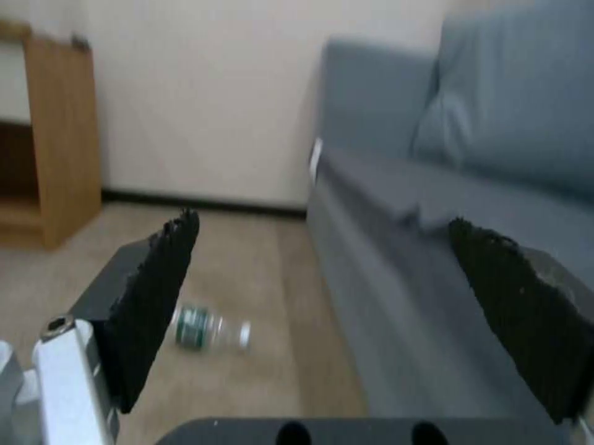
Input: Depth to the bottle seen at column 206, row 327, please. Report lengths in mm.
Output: 642
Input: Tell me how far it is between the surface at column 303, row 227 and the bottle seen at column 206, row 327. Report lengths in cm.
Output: 72.3
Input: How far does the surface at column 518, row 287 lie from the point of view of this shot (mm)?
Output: 87
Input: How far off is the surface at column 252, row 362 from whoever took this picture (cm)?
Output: 64.5
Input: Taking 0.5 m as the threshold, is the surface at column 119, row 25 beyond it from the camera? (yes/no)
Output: Yes
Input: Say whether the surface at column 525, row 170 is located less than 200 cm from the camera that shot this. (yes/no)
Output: Yes
